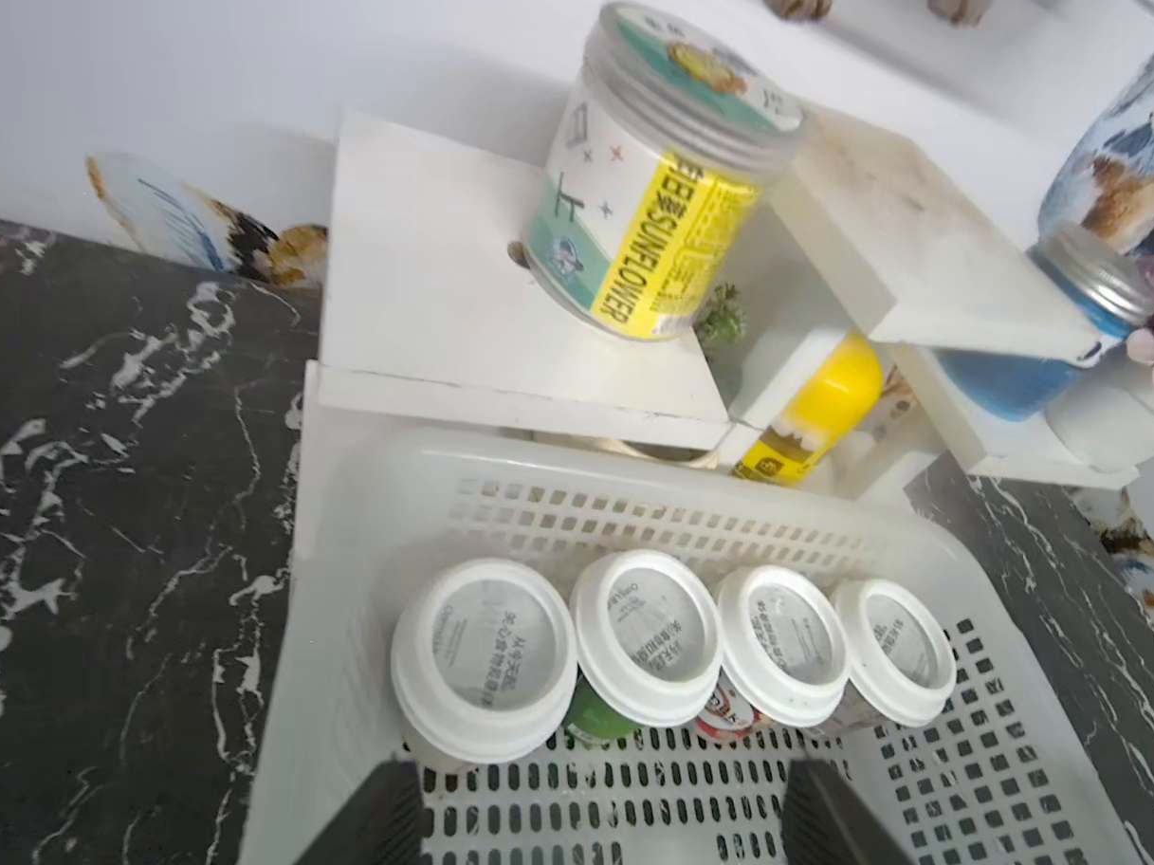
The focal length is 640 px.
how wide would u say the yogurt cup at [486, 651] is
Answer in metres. 0.067
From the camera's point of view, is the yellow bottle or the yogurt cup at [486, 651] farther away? yellow bottle
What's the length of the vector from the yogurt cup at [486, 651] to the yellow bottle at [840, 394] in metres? 0.250
